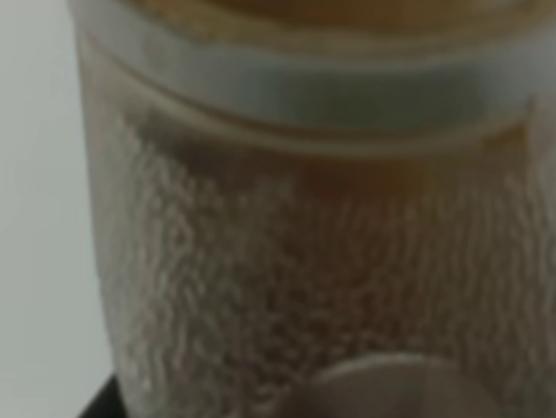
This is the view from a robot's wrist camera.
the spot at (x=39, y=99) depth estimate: 0.253 meters
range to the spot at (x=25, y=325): 0.296 meters
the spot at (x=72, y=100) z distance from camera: 0.262 meters
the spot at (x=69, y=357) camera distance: 0.320 meters
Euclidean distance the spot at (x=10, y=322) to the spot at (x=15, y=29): 0.093 meters
